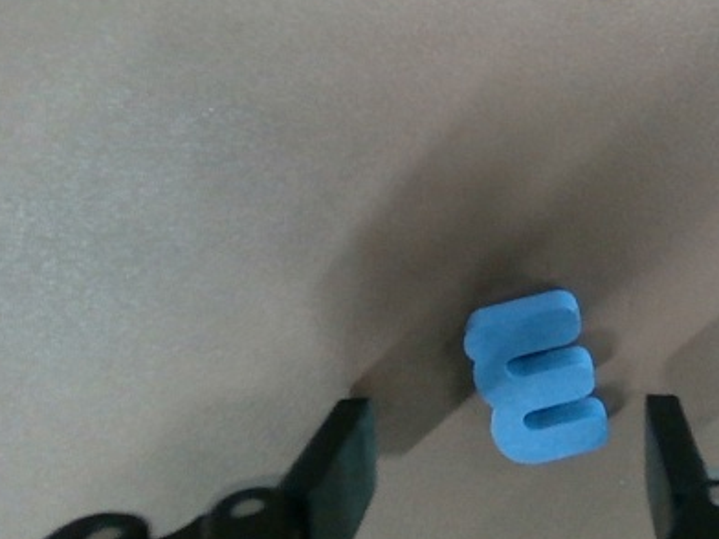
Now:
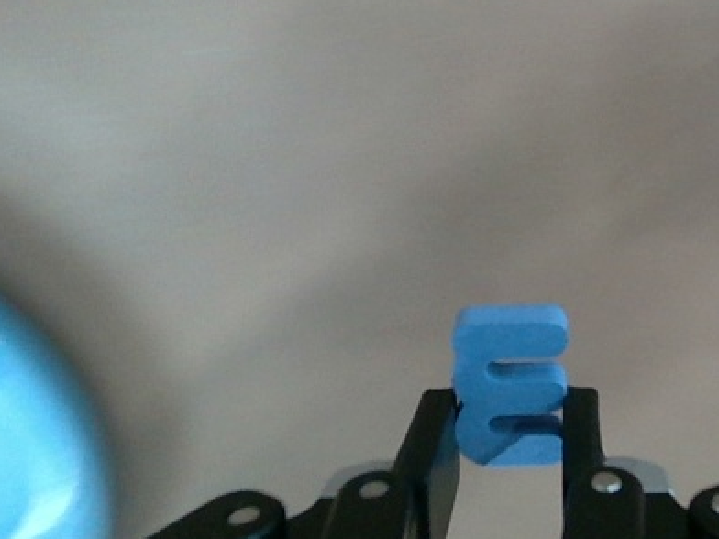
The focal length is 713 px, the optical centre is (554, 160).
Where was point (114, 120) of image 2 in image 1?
out of view
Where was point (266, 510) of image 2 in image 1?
on the gripper
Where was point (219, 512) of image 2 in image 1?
on the gripper
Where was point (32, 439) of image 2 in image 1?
out of view
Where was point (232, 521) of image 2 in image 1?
on the gripper
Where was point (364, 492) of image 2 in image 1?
on the gripper
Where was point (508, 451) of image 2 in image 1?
moved
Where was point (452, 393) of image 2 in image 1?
on the gripper
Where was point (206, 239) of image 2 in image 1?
out of view
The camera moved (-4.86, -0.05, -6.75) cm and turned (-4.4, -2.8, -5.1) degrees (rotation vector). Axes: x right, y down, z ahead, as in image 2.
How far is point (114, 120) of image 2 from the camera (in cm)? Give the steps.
Match in image 1: out of view, so can't triangulate
Estimated depth ≈ 20.5 cm
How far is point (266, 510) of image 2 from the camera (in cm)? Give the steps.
Match in image 1: it moves with the camera, so can't triangulate
Estimated depth ≈ 11.0 cm
